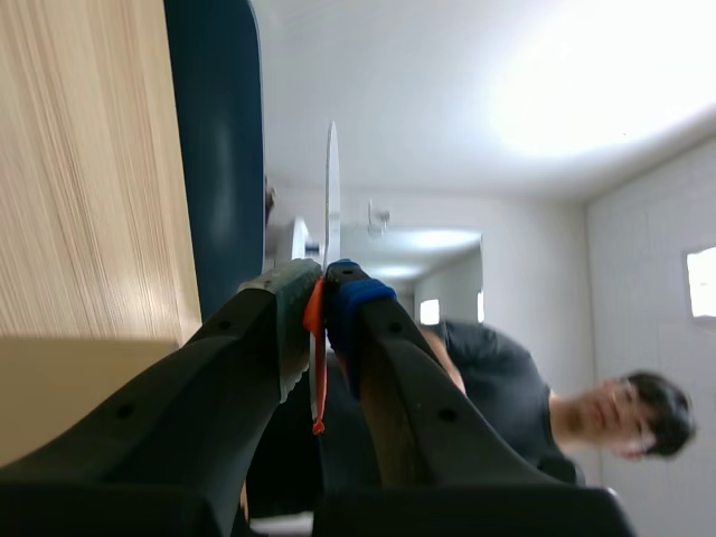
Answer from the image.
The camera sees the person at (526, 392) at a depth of 1.04 m.
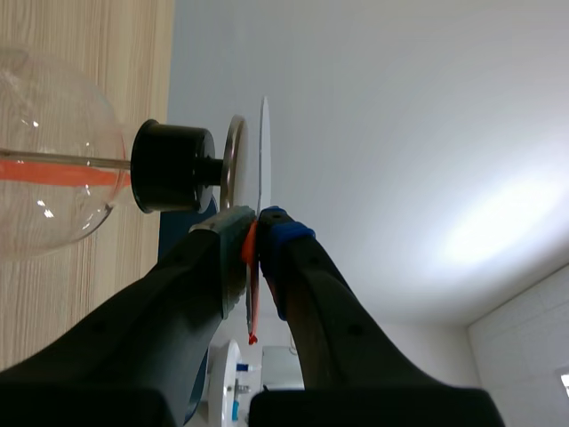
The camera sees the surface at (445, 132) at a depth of 1.19 m.
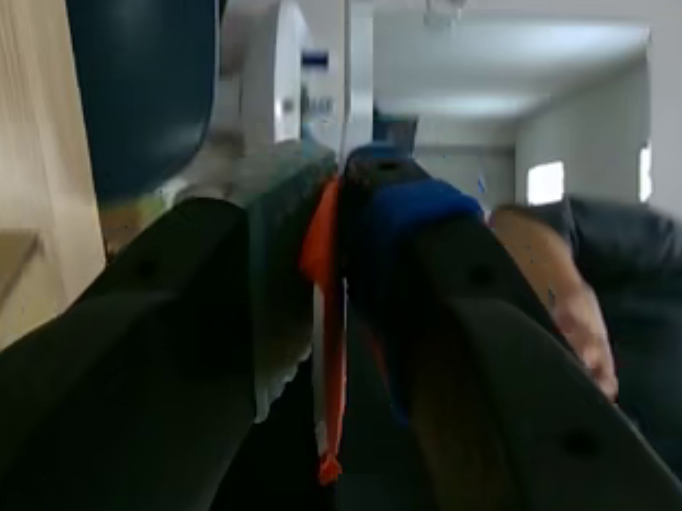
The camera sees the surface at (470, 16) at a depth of 2.54 m.
